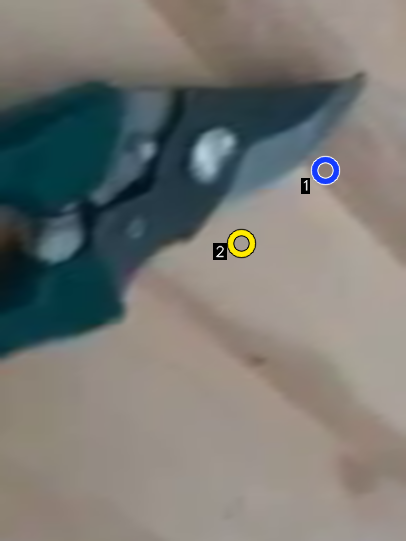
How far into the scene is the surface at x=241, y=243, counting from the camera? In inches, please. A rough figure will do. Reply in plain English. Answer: About 8 inches from the camera.
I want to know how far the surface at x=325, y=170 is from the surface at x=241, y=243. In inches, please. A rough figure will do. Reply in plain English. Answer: Around 1 inch.
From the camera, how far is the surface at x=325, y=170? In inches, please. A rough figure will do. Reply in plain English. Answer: It's about 9 inches away.
